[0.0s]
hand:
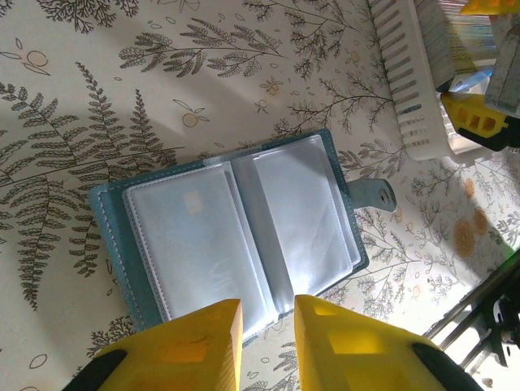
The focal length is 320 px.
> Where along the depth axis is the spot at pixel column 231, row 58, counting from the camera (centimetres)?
19.6
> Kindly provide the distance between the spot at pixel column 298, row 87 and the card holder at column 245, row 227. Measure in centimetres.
11.0
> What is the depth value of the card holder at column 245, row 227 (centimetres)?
17.5
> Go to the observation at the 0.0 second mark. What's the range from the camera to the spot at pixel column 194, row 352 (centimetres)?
7.3
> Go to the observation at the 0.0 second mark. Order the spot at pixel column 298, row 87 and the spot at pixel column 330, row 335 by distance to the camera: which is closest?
spot at pixel column 330, row 335
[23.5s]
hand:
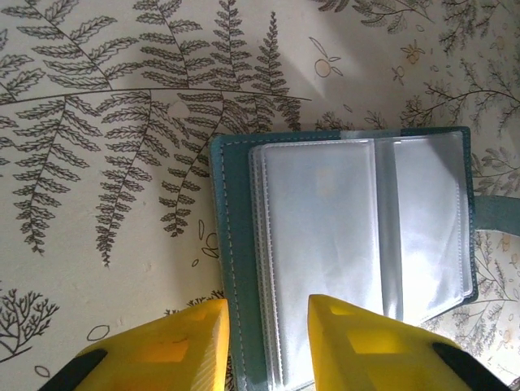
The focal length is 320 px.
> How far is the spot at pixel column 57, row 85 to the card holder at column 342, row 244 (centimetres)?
11.2
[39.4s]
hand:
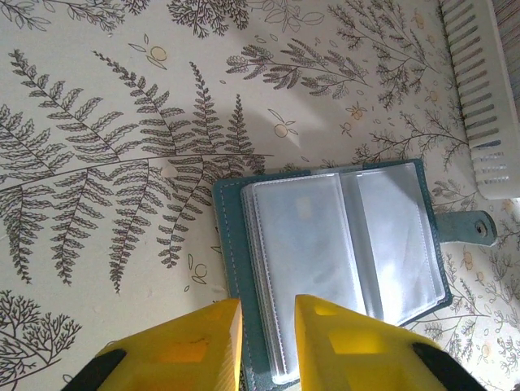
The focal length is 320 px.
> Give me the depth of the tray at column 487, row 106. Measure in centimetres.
25.0
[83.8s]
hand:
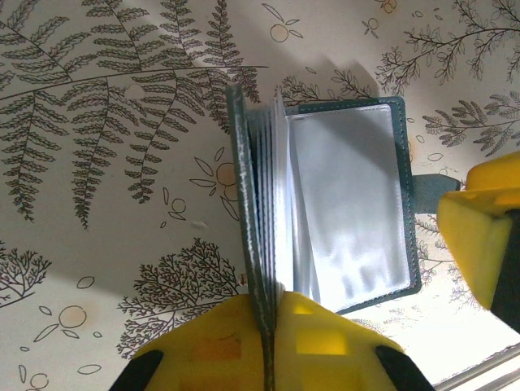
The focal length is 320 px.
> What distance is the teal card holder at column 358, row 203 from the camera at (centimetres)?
15.4
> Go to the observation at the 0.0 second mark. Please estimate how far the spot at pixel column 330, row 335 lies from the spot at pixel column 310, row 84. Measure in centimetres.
19.4
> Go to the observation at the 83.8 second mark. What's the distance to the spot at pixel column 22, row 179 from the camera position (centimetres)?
11.1
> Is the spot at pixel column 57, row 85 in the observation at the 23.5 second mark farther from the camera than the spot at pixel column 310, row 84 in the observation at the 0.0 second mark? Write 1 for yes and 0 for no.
0
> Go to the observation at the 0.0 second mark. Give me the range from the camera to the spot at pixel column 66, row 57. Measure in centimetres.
14.8
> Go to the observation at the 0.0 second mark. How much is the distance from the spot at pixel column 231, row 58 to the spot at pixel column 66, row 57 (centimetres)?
9.0
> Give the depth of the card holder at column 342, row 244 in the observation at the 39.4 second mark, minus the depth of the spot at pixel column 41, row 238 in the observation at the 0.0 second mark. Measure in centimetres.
3.9
